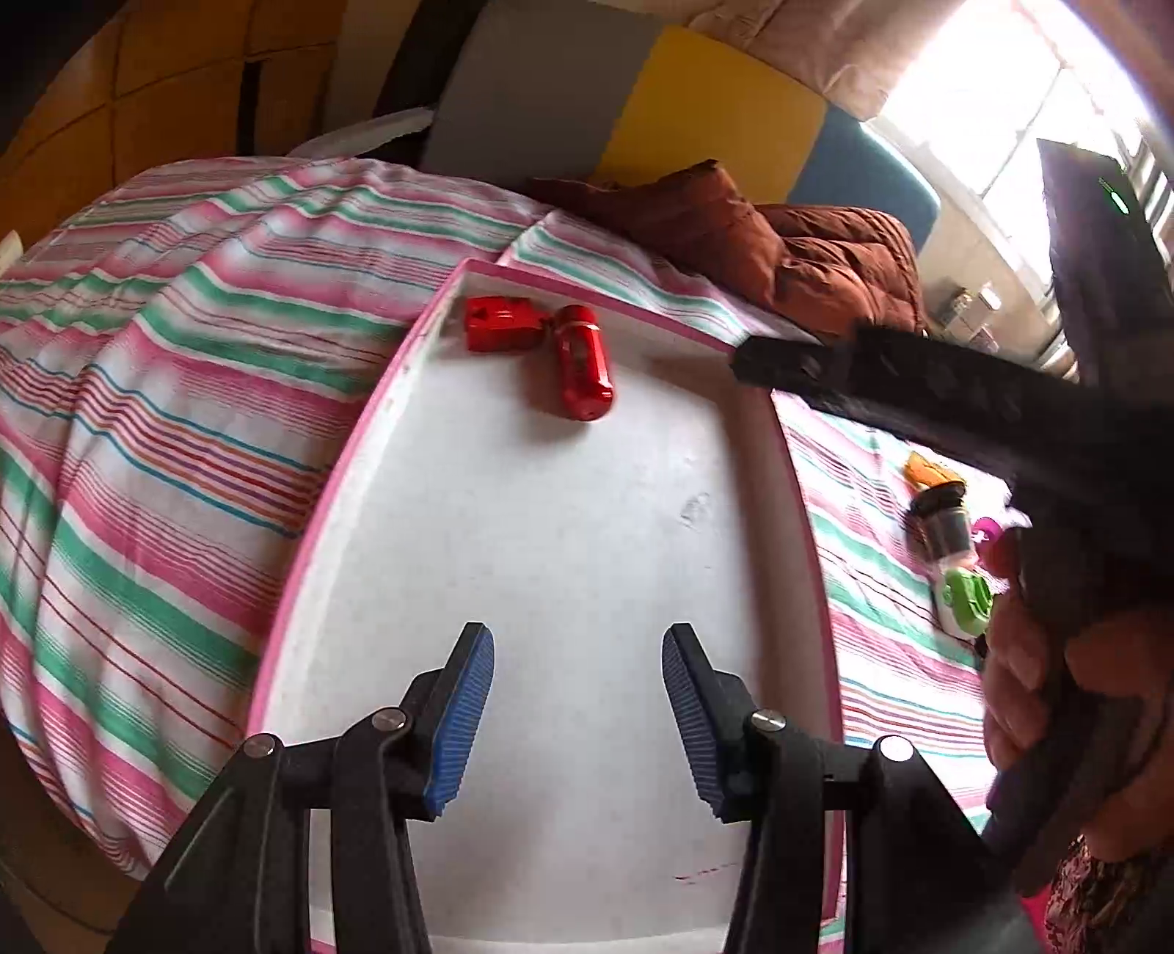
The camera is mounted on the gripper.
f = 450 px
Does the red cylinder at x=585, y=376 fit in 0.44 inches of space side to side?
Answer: Nope.
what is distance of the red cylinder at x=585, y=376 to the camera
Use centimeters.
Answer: Approx. 20.1 centimeters.
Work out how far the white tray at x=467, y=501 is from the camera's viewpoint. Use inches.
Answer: Approx. 6.7 inches.
